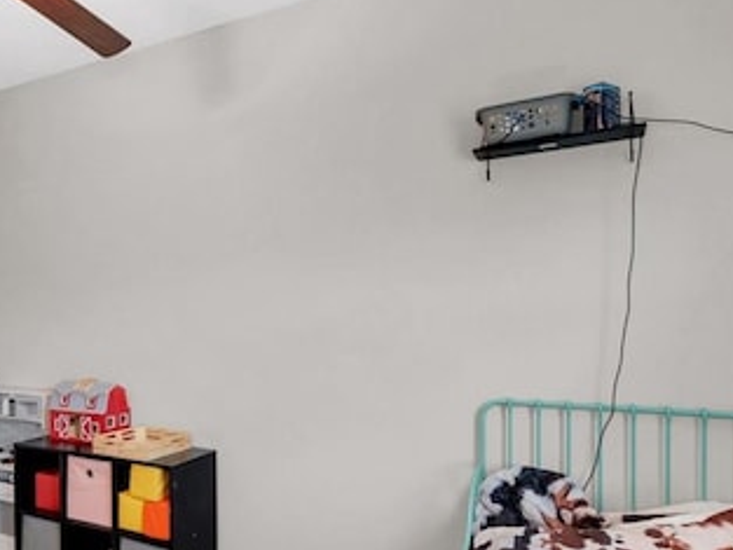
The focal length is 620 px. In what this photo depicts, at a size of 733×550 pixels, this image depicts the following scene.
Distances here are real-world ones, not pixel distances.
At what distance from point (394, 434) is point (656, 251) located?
41.4 inches

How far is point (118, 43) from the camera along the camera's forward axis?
1896mm

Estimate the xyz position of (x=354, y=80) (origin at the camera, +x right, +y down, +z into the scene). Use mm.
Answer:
(-69, -749, 2519)

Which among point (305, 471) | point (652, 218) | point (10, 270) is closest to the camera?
point (652, 218)

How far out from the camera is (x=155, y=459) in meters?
2.42

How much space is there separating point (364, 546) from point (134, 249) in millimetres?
1695

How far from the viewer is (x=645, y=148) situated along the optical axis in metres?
2.13

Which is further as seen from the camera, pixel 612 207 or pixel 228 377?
pixel 228 377

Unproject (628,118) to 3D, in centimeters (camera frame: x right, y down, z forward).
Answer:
(78, -47, 214)

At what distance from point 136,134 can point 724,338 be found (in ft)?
8.13

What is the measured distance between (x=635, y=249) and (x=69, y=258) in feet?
8.32

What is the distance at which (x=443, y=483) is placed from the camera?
2.28 meters

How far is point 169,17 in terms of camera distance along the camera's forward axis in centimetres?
267

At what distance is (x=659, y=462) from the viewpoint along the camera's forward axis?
6.75 ft

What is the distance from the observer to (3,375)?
126 inches

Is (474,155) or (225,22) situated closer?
(474,155)

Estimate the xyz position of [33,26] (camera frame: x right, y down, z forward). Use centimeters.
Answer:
(-149, -111, 266)

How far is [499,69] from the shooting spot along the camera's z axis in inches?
91.4

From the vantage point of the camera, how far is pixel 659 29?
2.15 m

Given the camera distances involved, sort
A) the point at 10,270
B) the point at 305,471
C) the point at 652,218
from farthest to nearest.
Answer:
the point at 10,270 > the point at 305,471 > the point at 652,218

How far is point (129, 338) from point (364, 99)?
1535mm

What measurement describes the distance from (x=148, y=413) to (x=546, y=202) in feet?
6.31

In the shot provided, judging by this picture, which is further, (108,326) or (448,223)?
(108,326)
